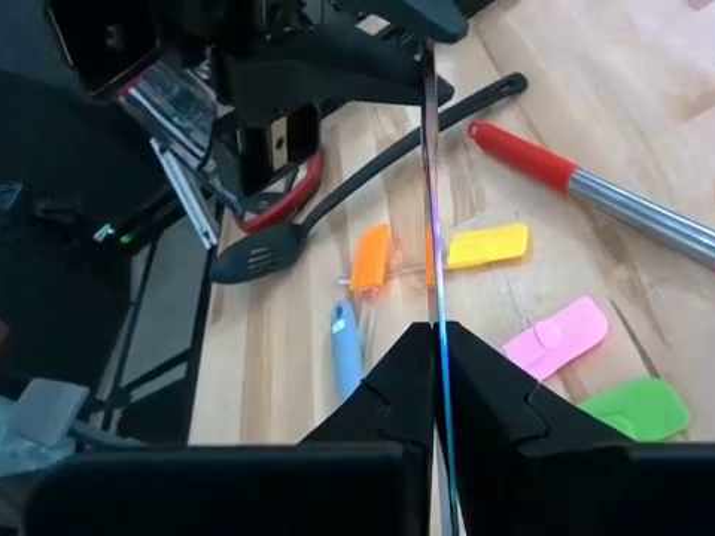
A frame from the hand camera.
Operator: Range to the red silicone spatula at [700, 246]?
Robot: 24.3cm
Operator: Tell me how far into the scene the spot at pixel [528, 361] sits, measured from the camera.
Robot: 27.5cm
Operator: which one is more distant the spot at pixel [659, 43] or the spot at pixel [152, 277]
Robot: The spot at pixel [152, 277]
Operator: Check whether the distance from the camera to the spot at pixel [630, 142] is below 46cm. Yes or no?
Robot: Yes
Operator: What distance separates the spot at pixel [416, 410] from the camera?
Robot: 6.7cm
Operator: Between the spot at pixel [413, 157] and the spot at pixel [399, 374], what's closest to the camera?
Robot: The spot at pixel [399, 374]
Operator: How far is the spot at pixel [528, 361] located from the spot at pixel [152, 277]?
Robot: 289.2cm
